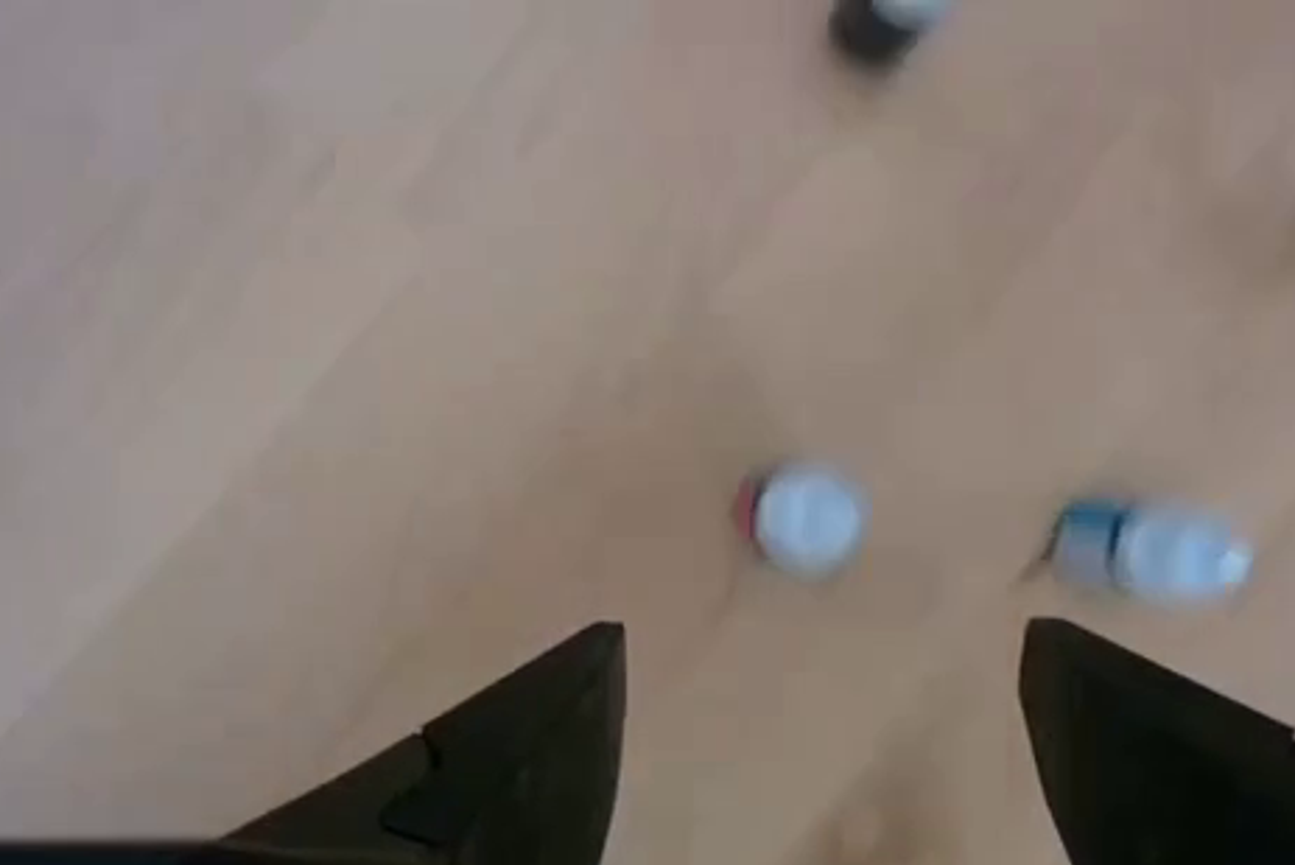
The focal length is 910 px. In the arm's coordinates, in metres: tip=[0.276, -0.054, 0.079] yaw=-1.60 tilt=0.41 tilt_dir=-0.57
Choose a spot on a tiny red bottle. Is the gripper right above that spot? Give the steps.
Tiny red bottle: pixel (804, 524)
Going straight down, the gripper lands at: (705, 604)
Offset right in the image ≈ 0.012 m
Offset up in the image ≈ 0.017 m
Image right, in the arm's axes = (cos(yaw), sin(yaw)) = (cos(-1.60), sin(-1.60)) = (-0.029, -1.000)
Image up, in the arm's axes = (-sin(yaw), cos(yaw)) = (1.000, -0.029)
Move = offset right × image right + offset up × image up = 0.012 × (-0.029, -1.000) + 0.017 × (1.000, -0.029) = (0.017, -0.012) m
New position = tip + move = (0.276, -0.054) + (0.017, -0.012) = (0.293, -0.066) m
Distance to move = √(0.017² + (-0.012)²) = 0.021 m
Lined up (within 0.02 m)? 0.021 ≥ 0.02, so no
